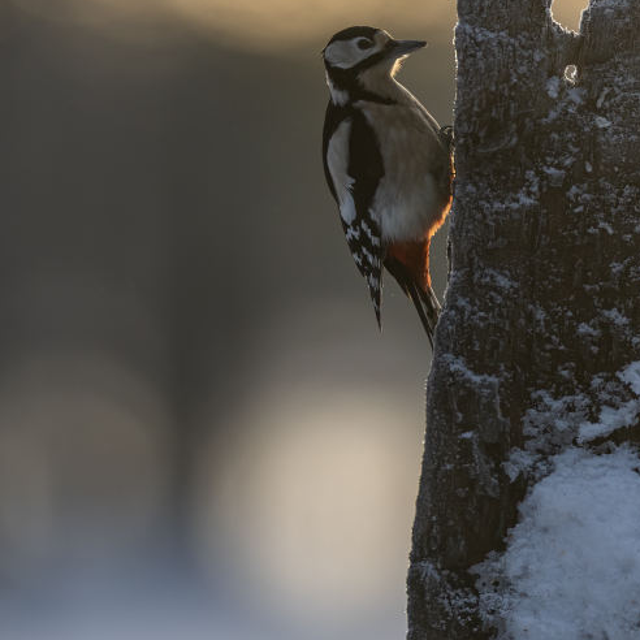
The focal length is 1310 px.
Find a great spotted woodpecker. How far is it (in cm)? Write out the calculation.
Pixel: (385, 165)
Opposite edges: (359, 25), (429, 342)
Apparent size = √((429 − 359)² + (342 − 25)²) = 325 px
Physical size ≈ 21.5 cm
Distance from the camera = focal length × physical size / apparent size = 1310 × 21.5 / 325 = 86.7 cm
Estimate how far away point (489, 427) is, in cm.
60.4
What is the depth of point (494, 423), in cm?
60.3
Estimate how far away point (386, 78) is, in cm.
87.2
